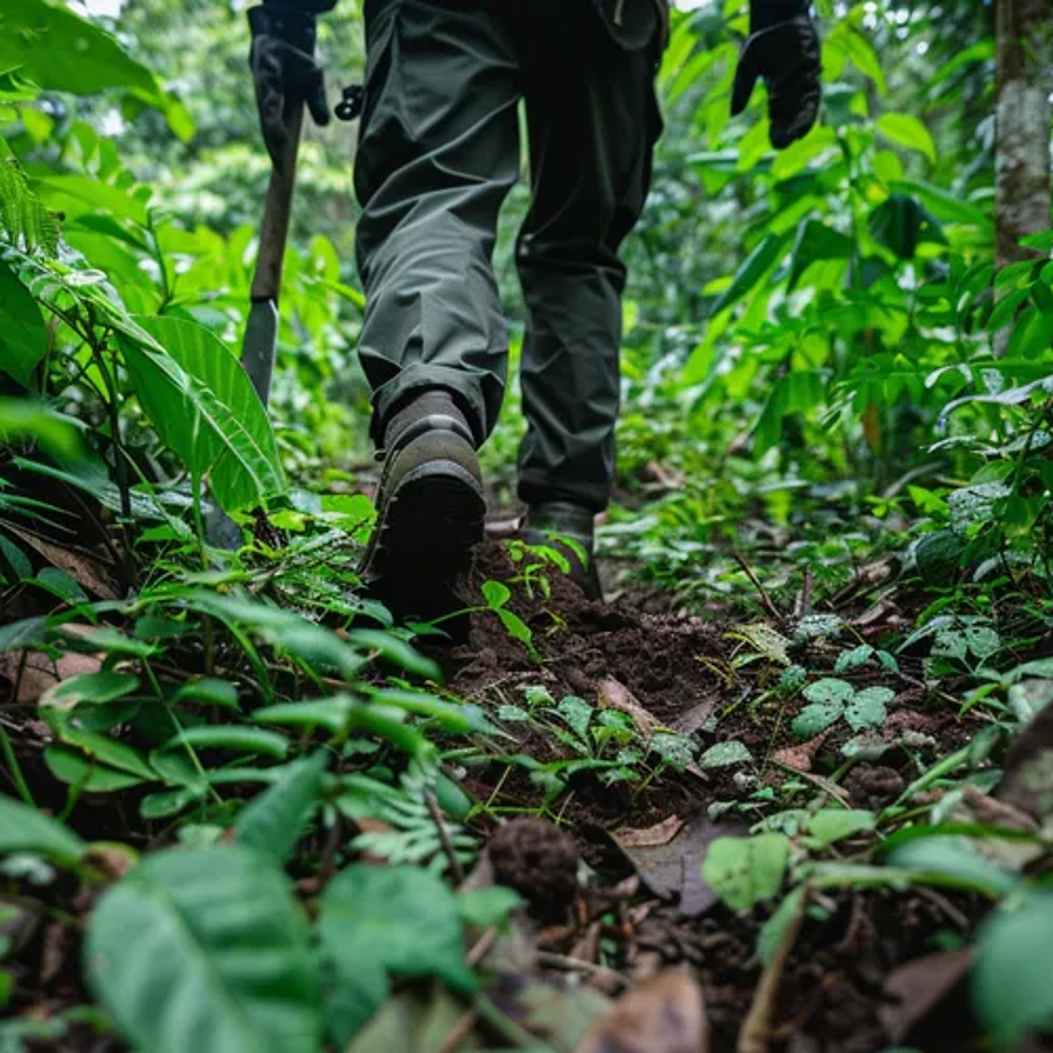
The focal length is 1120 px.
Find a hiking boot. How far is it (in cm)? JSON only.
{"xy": [426, 514], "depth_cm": 120.4}
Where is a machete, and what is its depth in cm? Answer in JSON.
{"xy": [272, 257], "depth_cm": 175.3}
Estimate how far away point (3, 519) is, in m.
1.123
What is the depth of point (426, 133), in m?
1.523
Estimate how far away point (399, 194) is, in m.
1.547
